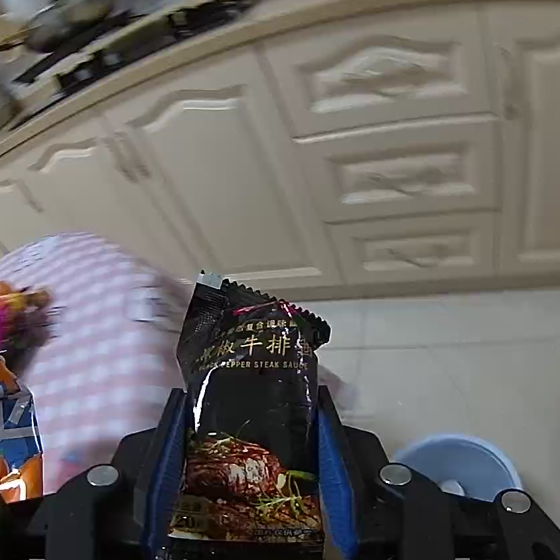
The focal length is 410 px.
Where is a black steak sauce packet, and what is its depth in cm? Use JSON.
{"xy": [251, 411], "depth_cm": 10.5}
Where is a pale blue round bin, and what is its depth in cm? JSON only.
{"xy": [453, 471], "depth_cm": 62.4}
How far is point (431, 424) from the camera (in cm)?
82.2
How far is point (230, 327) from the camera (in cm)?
12.3
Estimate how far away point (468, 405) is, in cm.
81.2
